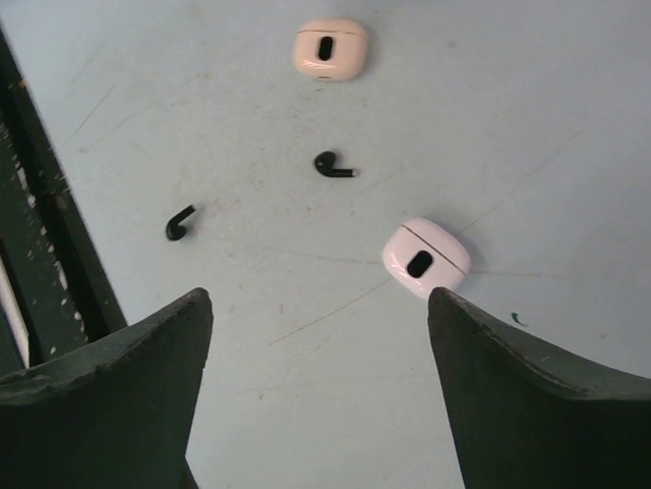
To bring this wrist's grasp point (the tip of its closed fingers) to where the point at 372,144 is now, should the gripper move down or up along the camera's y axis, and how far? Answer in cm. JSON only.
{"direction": "up", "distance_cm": 9.2}

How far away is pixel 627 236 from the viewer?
0.28 metres

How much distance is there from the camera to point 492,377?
9.2 cm

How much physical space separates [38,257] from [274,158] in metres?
0.21

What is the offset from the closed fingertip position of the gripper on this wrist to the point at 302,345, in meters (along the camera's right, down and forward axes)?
(-0.014, 0.053, 0.161)

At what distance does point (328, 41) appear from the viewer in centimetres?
31.6

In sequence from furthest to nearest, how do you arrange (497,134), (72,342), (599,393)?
(72,342), (497,134), (599,393)

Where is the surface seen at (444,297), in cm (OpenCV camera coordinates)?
(3.5, 1.6, 13.1)

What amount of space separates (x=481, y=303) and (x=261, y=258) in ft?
0.52

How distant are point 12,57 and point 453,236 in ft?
1.41

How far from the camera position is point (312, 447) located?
29.8 centimetres

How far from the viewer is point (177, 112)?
357mm

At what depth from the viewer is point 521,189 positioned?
300 mm

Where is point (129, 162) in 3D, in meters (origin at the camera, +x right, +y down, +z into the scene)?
(-0.162, -0.068, 0.358)

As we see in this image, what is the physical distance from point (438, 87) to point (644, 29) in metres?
0.14

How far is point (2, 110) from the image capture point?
1.285ft

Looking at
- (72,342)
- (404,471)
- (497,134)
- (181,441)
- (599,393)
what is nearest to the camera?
(599,393)

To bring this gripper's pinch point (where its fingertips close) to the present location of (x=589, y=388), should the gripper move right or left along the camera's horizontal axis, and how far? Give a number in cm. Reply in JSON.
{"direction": "right", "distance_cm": 4.2}

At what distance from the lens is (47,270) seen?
355mm

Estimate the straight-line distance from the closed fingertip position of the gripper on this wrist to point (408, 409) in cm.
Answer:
17.8

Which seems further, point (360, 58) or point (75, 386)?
point (360, 58)

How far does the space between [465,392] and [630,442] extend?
59mm

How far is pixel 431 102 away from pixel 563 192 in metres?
0.11

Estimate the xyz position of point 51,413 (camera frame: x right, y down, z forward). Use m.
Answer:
(-0.039, 0.024, 0.061)

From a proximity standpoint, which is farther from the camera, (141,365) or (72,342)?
(72,342)

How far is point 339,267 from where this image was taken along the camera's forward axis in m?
0.31
